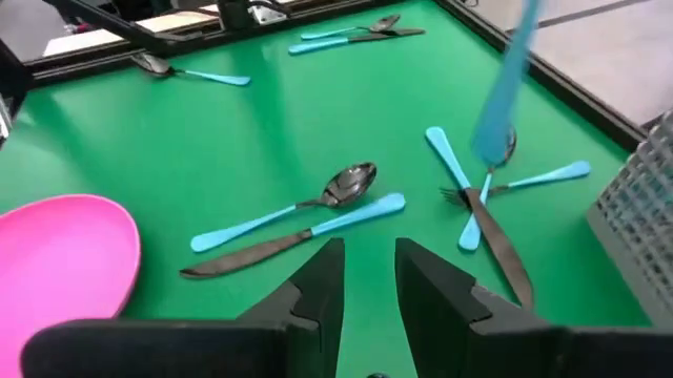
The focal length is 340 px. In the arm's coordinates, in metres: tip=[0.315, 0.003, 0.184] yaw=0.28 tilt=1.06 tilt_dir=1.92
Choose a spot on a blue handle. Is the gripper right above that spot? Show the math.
Blue handle: at (389, 204)
Where the gripper would land: (386, 376)
Offset right in the picture ≈ 0.017 m
Offset up in the picture ≈ 0.158 m
Picture right, in the arm's axes = (cos(yaw), sin(yaw)) = (cos(0.28), sin(0.28)) = (0.961, 0.276)
Picture up, in the arm's axes = (-sin(yaw), cos(yaw)) = (-0.276, 0.961)
Move = offset right × picture right + offset up × picture up = 0.017 × (0.961, 0.276) + 0.158 × (-0.276, 0.961) = (-0.027, 0.157) m
New position = tip + move = (0.315, 0.003) + (-0.027, 0.157) = (0.288, 0.160) m
Length of the move = √((-0.027)² + 0.157²) = 0.159 m
Lined up (within 0.02 m)? 0.159 ≥ 0.02, so no
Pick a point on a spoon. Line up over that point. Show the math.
Spoon: at (349, 184)
Where the gripper would land: (386, 376)
Offset right in the picture ≈ -0.022 m
Offset up in the picture ≈ 0.174 m
Picture right, in the arm's axes = (cos(yaw), sin(yaw)) = (cos(0.28), sin(0.28)) = (0.961, 0.276)
Picture up, in the arm's axes = (-sin(yaw), cos(yaw)) = (-0.276, 0.961)
Move = offset right × picture right + offset up × picture up = -0.022 × (0.961, 0.276) + 0.174 × (-0.276, 0.961) = (-0.069, 0.161) m
New position = tip + move = (0.315, 0.003) + (-0.069, 0.161) = (0.246, 0.164) m
Length of the move = √((-0.069)² + 0.161²) = 0.175 m
Already lined up (within 0.02 m)? 0.175 ≥ 0.02, so no
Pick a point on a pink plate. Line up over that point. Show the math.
Pink plate: at (68, 235)
Where the gripper would land: (386, 376)
Offset right in the picture ≈ -0.311 m
Offset up in the picture ≈ 0.130 m
Picture right, in the arm's axes = (cos(yaw), sin(yaw)) = (cos(0.28), sin(0.28)) = (0.961, 0.276)
Picture up, in the arm's axes = (-sin(yaw), cos(yaw)) = (-0.276, 0.961)
Move = offset right × picture right + offset up × picture up = -0.311 × (0.961, 0.276) + 0.130 × (-0.276, 0.961) = (-0.335, 0.039) m
New position = tip + move = (0.315, 0.003) + (-0.335, 0.039) = (-0.020, 0.042) m
Length of the move = √((-0.335)² + 0.039²) = 0.337 m
Already lined up (within 0.02 m)? 0.337 ≥ 0.02, so no
